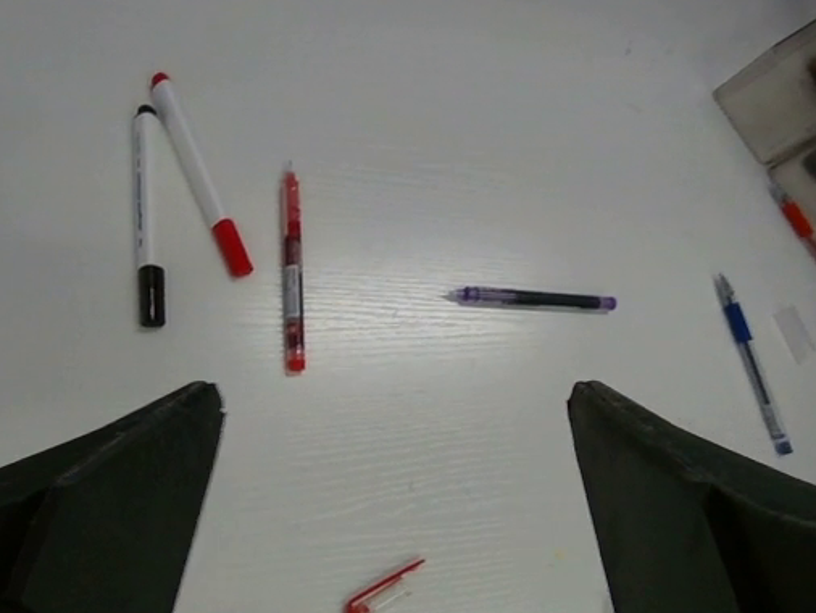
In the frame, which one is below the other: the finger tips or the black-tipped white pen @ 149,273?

the finger tips

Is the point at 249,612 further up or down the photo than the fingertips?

down

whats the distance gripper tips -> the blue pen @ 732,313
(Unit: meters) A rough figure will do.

approximately 0.39 meters

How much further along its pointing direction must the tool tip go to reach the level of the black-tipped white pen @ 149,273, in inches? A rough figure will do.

approximately 5 inches

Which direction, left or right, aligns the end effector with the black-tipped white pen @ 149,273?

left

